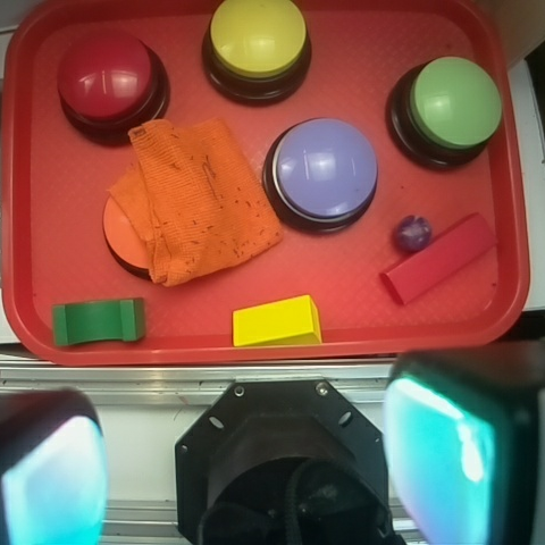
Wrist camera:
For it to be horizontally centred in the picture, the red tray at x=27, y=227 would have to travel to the right.
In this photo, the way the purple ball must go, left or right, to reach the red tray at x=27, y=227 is left.
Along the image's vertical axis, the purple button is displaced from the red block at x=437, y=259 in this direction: up.
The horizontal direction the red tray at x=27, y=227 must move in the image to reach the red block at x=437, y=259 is right.
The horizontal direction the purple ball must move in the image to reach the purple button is left.
